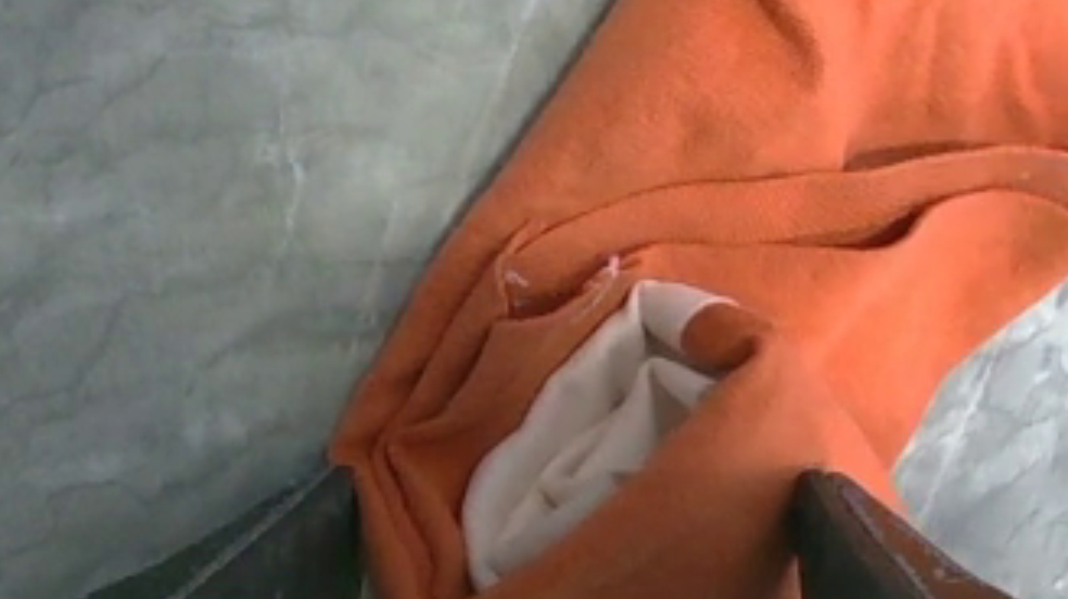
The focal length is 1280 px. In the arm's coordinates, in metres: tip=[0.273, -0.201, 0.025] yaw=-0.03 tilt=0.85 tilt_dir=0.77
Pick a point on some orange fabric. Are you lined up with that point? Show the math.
Orange fabric: at (828, 122)
Spot straight below the gripper: (566, 494)
Error right in the image ≈ 0.046 m
Error up in the image ≈ 0.039 m
Image right, in the arm's axes = (cos(yaw), sin(yaw)) = (cos(-0.03), sin(-0.03)) = (1.000, -0.030)
Image up, in the arm's axes = (-sin(yaw), cos(yaw)) = (0.030, 1.000)
Move = error right × image right + error up × image up = 0.046 × (1.000, -0.030) + 0.039 × (0.030, 1.000) = (0.047, 0.038) m
Goal = tip + move = (0.273, -0.201) + (0.047, 0.038) = (0.320, -0.163) m
Length of the move = √(0.047² + 0.038²) = 0.060 m
Lined up (within 0.02 m)? 0.060 ≥ 0.02, so no
